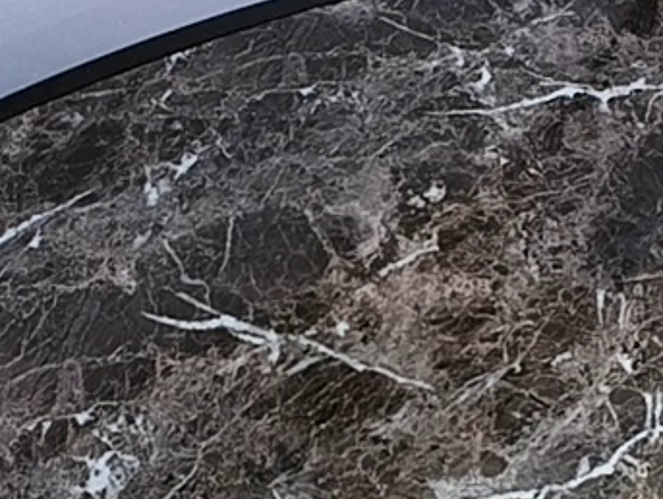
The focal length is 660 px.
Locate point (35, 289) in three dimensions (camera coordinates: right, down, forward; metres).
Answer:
(-0.176, 0.020, 0.368)

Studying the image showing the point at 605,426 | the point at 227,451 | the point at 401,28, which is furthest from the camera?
the point at 401,28

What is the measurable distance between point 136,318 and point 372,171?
171 millimetres

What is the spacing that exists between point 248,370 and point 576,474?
0.668 ft

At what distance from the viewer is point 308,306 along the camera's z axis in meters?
0.38

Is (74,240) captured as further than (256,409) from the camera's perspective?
Yes

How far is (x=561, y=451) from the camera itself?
14.36 inches

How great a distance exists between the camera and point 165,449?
0.34 meters

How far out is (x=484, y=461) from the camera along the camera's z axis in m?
0.36

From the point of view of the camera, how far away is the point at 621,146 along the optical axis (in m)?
0.46

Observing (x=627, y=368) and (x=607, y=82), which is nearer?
(x=627, y=368)

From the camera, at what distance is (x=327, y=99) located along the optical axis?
1.440ft

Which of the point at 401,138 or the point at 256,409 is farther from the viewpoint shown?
the point at 401,138

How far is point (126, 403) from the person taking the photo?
1.148 feet

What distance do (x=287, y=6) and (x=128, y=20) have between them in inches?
4.68

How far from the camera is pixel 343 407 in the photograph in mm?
362

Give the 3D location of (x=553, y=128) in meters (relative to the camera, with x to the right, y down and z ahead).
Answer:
(0.157, -0.089, 0.453)

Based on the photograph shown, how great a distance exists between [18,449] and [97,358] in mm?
70

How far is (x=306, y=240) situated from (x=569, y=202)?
0.593ft

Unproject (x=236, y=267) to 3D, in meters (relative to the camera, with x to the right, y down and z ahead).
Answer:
(-0.055, 0.010, 0.387)

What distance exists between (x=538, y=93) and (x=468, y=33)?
69mm

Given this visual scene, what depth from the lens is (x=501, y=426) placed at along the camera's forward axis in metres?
0.37

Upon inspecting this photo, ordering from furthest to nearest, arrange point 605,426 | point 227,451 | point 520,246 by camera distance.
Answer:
point 520,246, point 605,426, point 227,451
